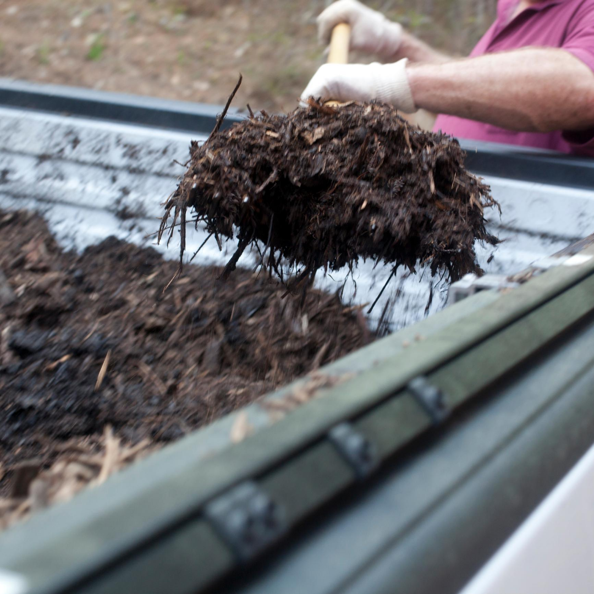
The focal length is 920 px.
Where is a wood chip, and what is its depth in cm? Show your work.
Position in the image: (103, 371)
Edge pixels: (95, 391), (110, 348)
Apparent size = √((110 − 95)² + (391 − 348)²) = 46 px
True size ≈ 5.5 cm
Depth = focal length × true size ÷ apparent size = 920 × 5.5 ÷ 46 = 110.0 cm
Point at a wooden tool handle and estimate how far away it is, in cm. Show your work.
Position in the image: (339, 49)
Edge pixels: (331, 105), (342, 22)
Apparent size = √((342 − 331)² + (105 − 22)²) = 84 px
True size ≈ 14.1 cm
Depth = focal length × true size ÷ apparent size = 920 × 14.1 ÷ 84 = 154.4 cm
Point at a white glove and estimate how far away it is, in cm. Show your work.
Position in the image: (363, 83)
Edge pixels: (309, 81), (409, 86)
Apparent size = √((409 − 309)² + (86 − 81)²) = 100 px
True size ≈ 14.4 cm
Depth = focal length × true size ÷ apparent size = 920 × 14.4 ÷ 100 = 132.5 cm
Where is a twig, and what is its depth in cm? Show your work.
Position in the image: (225, 110)
Edge pixels: (207, 141), (242, 76)
Apparent size = √((242 − 207)² + (141 − 76)²) = 74 px
True size ≈ 8.7 cm
Depth = focal length × true size ÷ apparent size = 920 × 8.7 ÷ 74 = 108.2 cm
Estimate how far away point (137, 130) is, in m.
1.360
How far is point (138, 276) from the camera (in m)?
1.319
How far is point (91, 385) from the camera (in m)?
1.111
